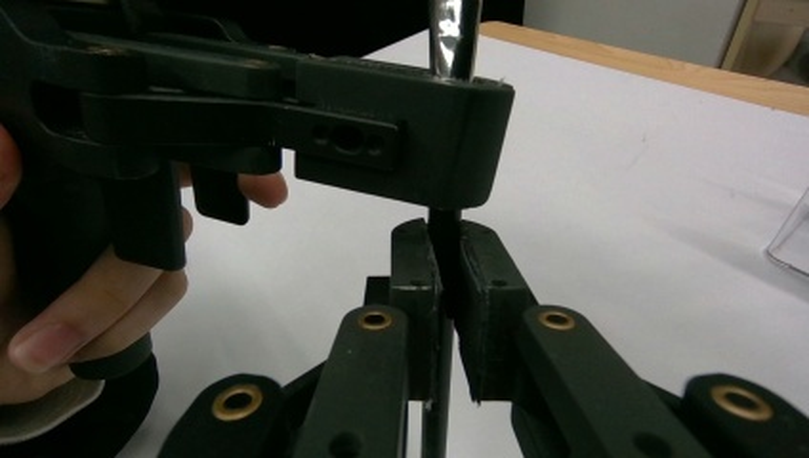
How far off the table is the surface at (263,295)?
0.0 centimetres

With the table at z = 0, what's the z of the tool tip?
11.5 centimetres

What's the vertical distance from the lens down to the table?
19.7 centimetres

